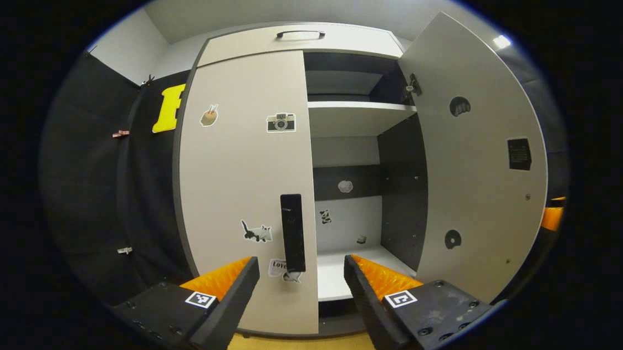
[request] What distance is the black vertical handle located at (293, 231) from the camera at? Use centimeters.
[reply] The depth is 24.2 centimeters.
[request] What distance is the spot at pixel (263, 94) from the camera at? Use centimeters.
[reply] The depth is 28.3 centimeters.
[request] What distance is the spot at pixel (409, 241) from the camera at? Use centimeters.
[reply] The depth is 38.4 centimeters.
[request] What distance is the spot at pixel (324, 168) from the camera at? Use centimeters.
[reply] The depth is 57.3 centimeters.
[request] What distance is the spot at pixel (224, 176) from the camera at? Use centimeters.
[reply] The depth is 27.5 centimeters.
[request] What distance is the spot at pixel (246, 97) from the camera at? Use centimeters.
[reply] The depth is 28.2 centimeters.
